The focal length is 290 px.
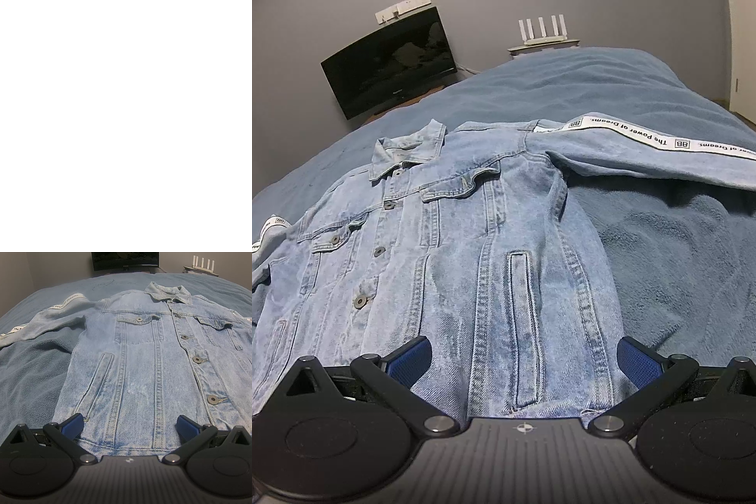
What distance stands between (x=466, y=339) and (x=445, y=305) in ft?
0.134

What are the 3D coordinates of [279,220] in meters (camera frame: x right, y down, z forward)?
(-0.511, -0.080, 0.504)

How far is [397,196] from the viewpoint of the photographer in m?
0.474

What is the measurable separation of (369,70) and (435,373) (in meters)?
1.864

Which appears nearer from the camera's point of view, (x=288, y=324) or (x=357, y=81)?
(x=288, y=324)

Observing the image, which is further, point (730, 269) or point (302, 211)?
point (302, 211)

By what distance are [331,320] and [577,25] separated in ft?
6.518

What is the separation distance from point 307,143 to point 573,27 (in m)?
2.024

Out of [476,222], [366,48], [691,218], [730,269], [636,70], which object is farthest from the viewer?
[366,48]

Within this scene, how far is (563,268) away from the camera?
259 millimetres

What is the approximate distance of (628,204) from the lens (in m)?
0.328

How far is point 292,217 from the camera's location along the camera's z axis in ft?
1.965

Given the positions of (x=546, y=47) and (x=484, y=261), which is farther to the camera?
(x=546, y=47)

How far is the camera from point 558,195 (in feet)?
1.115

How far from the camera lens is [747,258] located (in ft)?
0.765

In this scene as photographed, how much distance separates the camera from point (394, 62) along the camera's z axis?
4.549ft

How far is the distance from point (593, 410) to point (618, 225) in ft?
0.684

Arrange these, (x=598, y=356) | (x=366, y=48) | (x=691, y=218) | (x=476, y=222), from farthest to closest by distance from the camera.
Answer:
(x=366, y=48)
(x=476, y=222)
(x=691, y=218)
(x=598, y=356)

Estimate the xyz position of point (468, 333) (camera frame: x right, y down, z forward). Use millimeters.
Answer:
(-31, 67, 232)

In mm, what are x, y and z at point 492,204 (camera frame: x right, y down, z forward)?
(-16, -65, 394)

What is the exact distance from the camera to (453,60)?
1.458 metres

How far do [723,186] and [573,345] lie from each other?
0.917ft

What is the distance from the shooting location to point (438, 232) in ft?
1.275
